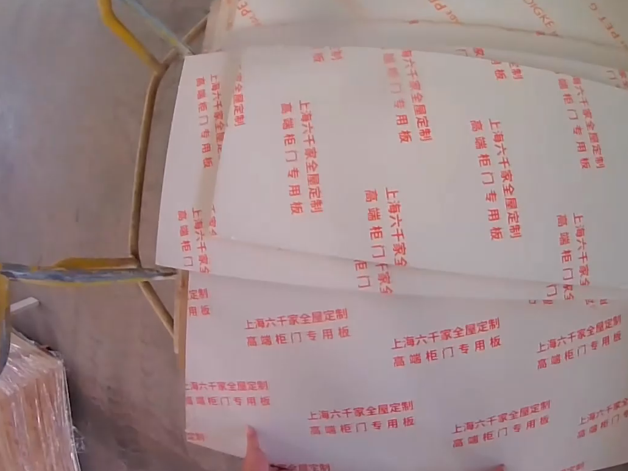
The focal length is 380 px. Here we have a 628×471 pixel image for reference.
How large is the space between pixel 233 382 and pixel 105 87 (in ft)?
3.744

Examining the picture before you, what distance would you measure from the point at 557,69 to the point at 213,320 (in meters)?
0.734

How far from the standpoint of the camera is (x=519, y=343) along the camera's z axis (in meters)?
0.524

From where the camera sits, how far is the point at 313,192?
549 millimetres

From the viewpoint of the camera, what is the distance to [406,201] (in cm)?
52.1

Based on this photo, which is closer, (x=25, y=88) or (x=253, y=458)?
(x=253, y=458)

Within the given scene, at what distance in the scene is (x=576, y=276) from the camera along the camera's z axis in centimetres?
46.2

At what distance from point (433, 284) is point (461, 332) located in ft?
0.334

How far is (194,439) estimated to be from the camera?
64.4cm

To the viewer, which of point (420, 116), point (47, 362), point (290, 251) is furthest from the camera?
point (47, 362)

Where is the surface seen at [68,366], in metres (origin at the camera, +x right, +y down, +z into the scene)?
(-0.971, 0.546, 1.193)

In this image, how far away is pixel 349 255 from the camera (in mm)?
547

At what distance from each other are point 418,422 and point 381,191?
39.0 cm

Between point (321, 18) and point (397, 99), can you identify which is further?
point (321, 18)

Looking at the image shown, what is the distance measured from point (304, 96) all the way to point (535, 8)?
0.516 m

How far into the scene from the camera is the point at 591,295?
1.557ft

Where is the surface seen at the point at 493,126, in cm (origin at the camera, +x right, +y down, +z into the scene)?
(27.0, -15.8, 49.4)

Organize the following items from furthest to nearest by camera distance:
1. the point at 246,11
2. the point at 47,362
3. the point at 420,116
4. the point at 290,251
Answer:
1. the point at 47,362
2. the point at 246,11
3. the point at 290,251
4. the point at 420,116

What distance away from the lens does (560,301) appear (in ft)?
1.608

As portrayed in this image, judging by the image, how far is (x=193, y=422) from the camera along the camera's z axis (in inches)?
25.25

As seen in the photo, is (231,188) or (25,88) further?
(25,88)

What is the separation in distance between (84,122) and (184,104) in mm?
826

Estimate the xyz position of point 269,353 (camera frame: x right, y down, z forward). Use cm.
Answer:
(-7.5, 20.2, 61.5)
